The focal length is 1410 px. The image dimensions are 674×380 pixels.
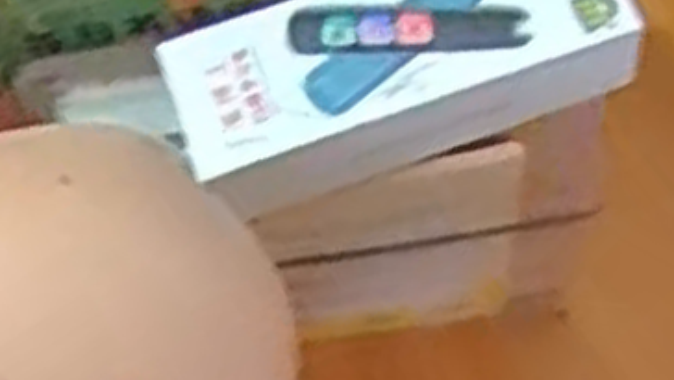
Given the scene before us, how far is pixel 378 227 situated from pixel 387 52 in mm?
96

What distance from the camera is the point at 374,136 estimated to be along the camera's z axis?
53.0cm

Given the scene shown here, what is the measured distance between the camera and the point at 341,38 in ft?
1.759

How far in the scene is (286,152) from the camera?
523 mm

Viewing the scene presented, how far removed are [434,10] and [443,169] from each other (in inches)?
2.61

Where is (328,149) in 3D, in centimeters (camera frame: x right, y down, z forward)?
(-0.3, -1.5, 52.8)

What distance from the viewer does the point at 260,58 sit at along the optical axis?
1.748 feet

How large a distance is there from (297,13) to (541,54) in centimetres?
9.4

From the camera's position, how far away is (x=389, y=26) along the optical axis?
0.533 metres

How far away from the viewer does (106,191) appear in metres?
0.302

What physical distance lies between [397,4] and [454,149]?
0.199 feet

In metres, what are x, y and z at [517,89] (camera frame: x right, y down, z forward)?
(0.068, -0.038, 0.531)

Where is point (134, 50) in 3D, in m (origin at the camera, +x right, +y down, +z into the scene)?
(-0.083, -0.057, 0.590)

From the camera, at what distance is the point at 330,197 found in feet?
1.841

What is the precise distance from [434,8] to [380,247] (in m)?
0.127

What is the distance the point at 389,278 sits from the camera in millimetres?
661

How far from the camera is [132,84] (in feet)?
1.888
